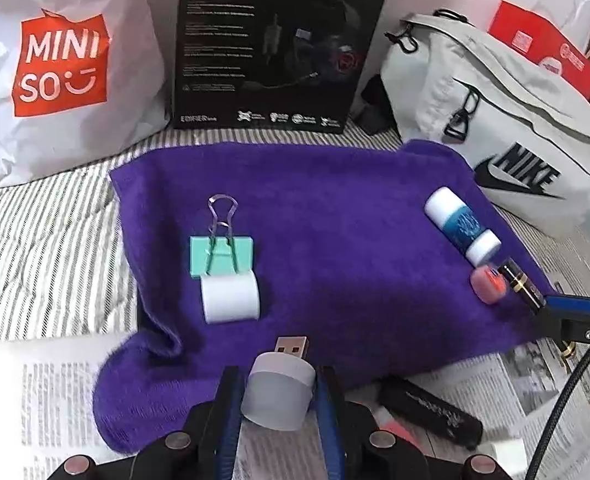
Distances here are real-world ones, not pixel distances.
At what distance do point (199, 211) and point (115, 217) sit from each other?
7.3cm

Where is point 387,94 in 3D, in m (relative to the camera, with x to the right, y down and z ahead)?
(0.131, -0.211, 0.439)

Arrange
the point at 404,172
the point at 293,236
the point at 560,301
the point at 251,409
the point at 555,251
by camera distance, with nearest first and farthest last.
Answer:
1. the point at 251,409
2. the point at 560,301
3. the point at 293,236
4. the point at 404,172
5. the point at 555,251

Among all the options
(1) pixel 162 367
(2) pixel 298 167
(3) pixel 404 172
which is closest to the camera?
(1) pixel 162 367

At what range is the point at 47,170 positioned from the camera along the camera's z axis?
264mm

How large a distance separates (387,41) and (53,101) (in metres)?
0.400

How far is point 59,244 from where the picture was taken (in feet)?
0.729

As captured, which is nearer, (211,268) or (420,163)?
(211,268)

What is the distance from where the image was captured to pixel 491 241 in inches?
10.49

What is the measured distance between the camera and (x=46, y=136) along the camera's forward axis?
232mm

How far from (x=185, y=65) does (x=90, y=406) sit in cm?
31.6

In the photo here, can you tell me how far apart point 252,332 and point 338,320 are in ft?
0.190

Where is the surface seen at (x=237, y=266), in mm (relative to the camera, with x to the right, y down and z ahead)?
(-38, 17, 223)

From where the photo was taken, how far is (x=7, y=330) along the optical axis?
16.3cm

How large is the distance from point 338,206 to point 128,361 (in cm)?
21.9

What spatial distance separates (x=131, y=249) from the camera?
0.188m

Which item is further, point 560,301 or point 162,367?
point 560,301

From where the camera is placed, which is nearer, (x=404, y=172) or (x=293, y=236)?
(x=293, y=236)

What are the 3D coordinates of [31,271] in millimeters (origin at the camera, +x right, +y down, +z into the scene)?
(-200, 15, 200)

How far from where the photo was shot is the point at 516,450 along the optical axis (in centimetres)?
14.7

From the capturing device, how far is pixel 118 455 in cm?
13.3

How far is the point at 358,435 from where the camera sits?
2.84 inches

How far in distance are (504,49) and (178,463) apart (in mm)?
473
